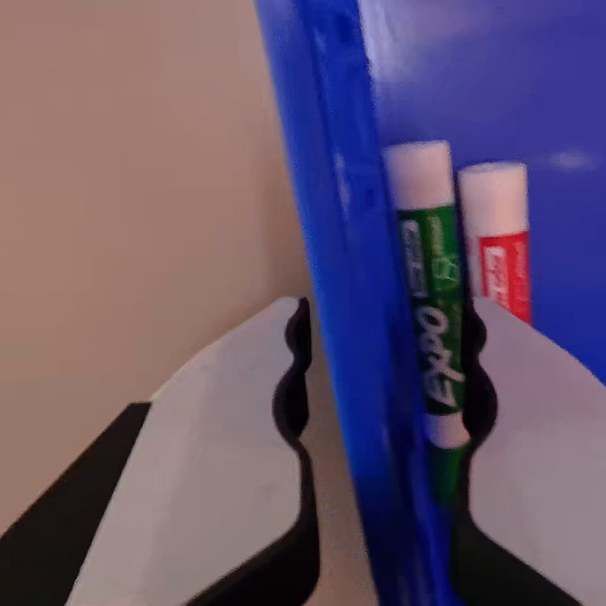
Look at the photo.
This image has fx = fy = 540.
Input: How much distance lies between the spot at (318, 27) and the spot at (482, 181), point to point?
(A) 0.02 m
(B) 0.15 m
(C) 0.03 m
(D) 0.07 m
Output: D
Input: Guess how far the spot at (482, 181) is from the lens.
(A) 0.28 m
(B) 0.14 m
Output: B
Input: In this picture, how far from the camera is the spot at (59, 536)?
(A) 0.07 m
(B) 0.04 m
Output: A
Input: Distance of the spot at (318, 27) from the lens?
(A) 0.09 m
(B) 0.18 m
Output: A
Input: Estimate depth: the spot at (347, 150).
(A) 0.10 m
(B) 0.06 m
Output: A
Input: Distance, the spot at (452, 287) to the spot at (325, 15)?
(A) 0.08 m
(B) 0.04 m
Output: A
